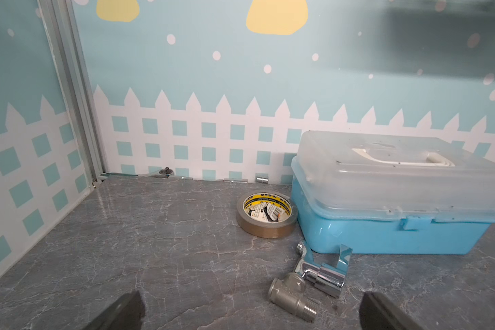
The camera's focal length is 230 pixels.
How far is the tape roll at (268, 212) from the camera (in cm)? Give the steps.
Physical size ≈ 9.5 cm
Opposite edges: (236, 215), (297, 215)
Apparent size = 297 - 236 = 61 px
Distance = focal length · physical size / apparent size = 230 · 9.5 / 61 = 35.8 cm
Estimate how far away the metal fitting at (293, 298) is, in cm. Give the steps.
Physical size ≈ 3.4 cm
Opposite edges: (287, 310), (304, 282)
Apparent size = √((304 - 287)² + (310 - 282)²) = 33 px
Distance = focal length · physical size / apparent size = 230 · 3.4 / 33 = 23.7 cm
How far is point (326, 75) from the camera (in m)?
0.434
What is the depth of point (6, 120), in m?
0.315
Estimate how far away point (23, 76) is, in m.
0.336
